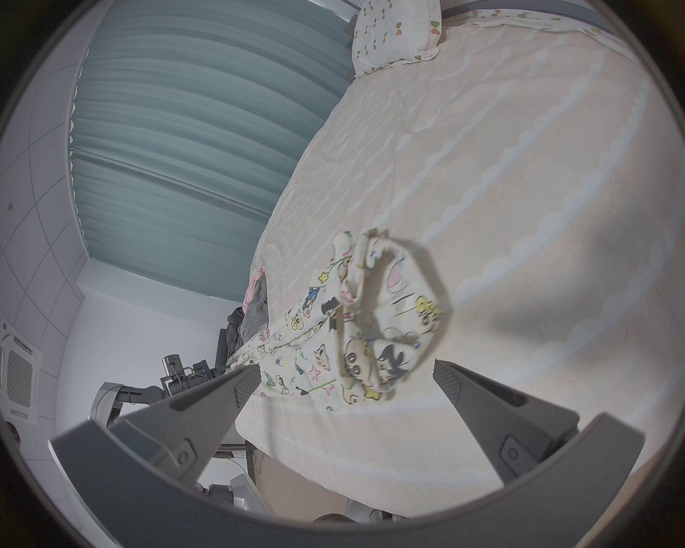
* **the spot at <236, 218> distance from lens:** 161 cm
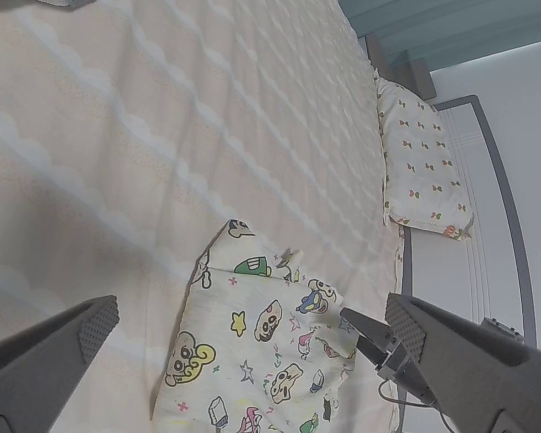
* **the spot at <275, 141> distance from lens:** 40 cm
